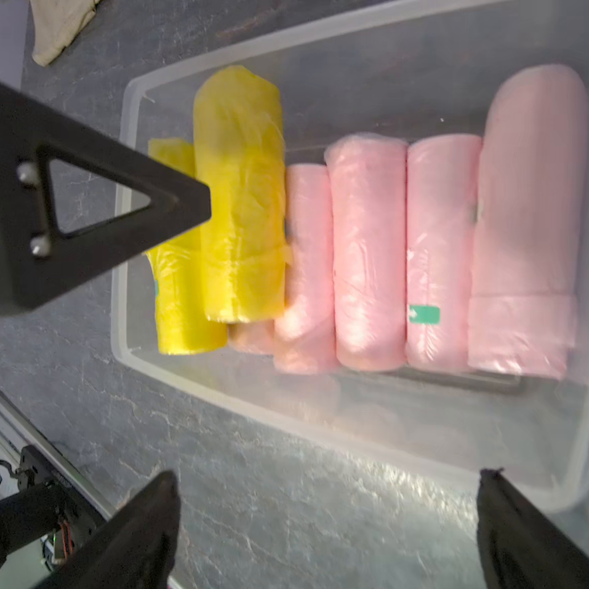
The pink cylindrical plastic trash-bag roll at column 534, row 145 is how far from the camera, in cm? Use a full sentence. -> The camera's distance to the pink cylindrical plastic trash-bag roll at column 534, row 145 comes out to 16.0 centimetres.
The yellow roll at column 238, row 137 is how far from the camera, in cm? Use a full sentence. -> The camera's distance to the yellow roll at column 238, row 137 comes out to 19.1 centimetres.
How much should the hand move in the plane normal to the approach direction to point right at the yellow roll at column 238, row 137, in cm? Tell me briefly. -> You'd move 4.9 centimetres left and 7.8 centimetres up.
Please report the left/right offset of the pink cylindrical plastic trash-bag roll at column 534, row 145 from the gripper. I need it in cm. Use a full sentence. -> The arm's lateral step to align the jaws with the pink cylindrical plastic trash-bag roll at column 534, row 145 is 9.7 centimetres right.
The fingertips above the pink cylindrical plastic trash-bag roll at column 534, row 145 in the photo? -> No.
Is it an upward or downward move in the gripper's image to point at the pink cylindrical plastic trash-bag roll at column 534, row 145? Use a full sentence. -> To aim directly at the pink cylindrical plastic trash-bag roll at column 534, row 145, the end effector must shift, in its own camera frame, up.
